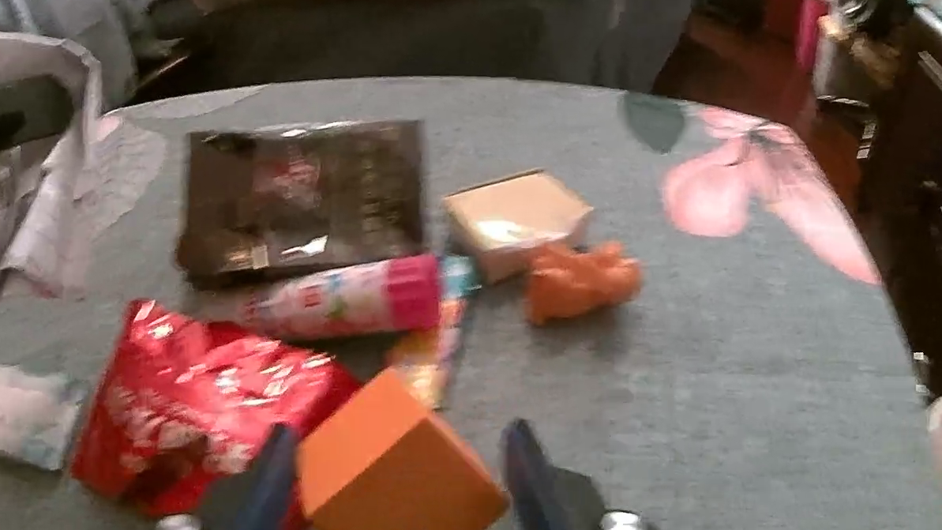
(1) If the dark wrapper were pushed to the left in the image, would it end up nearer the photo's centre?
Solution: no
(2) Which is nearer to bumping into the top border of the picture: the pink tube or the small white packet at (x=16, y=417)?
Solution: the pink tube
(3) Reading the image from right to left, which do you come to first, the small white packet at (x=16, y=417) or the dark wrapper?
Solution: the dark wrapper
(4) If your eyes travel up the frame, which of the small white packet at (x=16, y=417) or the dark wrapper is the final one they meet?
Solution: the dark wrapper
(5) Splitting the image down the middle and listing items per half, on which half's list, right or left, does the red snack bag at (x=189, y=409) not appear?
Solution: right
